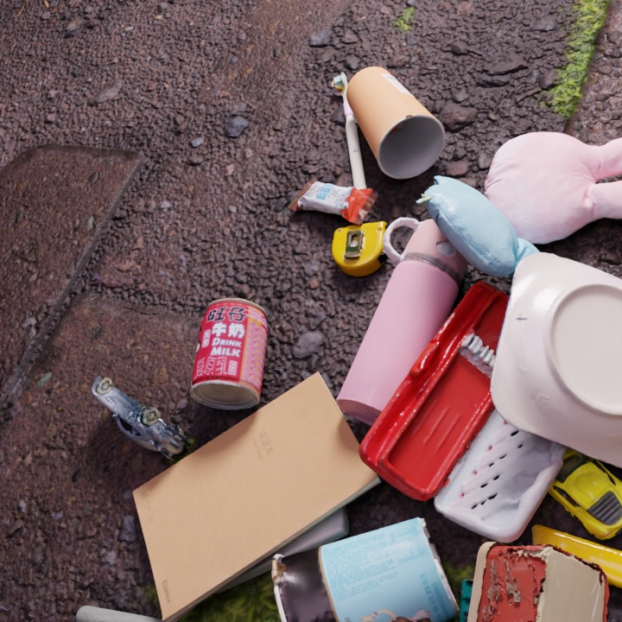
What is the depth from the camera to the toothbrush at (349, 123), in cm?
90.2
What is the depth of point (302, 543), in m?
0.69
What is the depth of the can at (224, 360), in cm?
77.3
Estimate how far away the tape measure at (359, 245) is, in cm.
81.6
